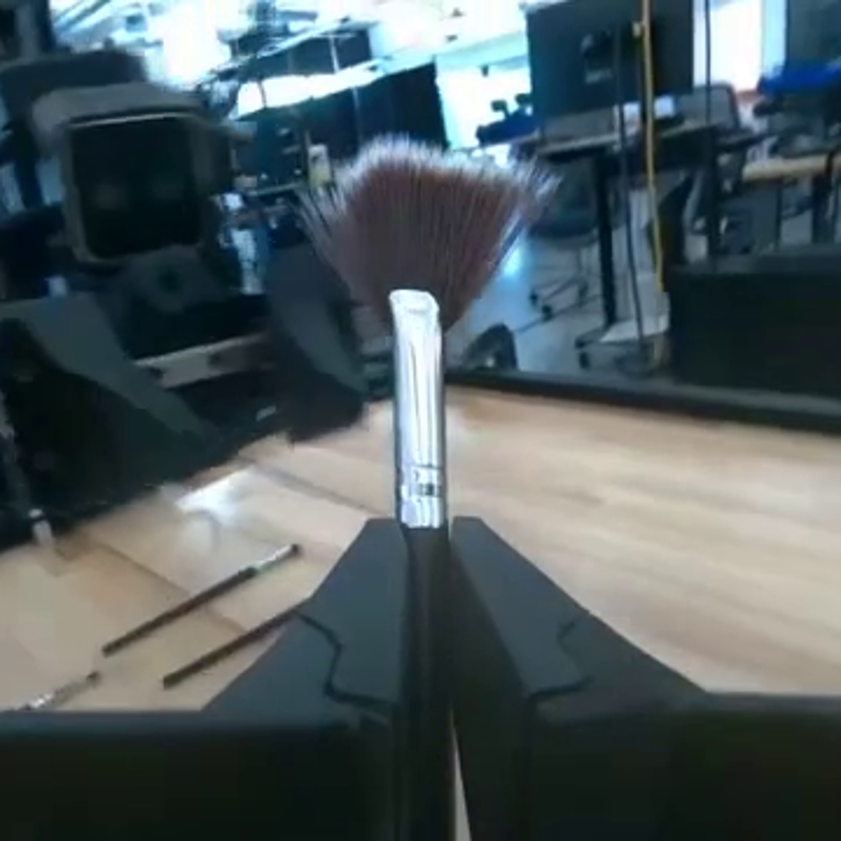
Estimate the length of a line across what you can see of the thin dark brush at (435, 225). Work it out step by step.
True size ~ 3.0 cm
Edges: (351, 165), (497, 270)
Size in pixels = sqrt((497 - 351)**2 + (270 - 165)**2) = 180 px
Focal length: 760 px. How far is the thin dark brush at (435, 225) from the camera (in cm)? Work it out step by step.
Depth = focal length * true size / size in pixels = 760 * 3.0 / 180 = 12.7 cm
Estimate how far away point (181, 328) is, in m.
0.235
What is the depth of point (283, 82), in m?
4.918
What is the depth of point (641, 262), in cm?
350.2
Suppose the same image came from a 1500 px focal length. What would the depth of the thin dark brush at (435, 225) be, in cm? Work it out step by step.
Depth = focal length * true size / size in pixels = 1500 * 3.0 / 180 = 25.0 cm
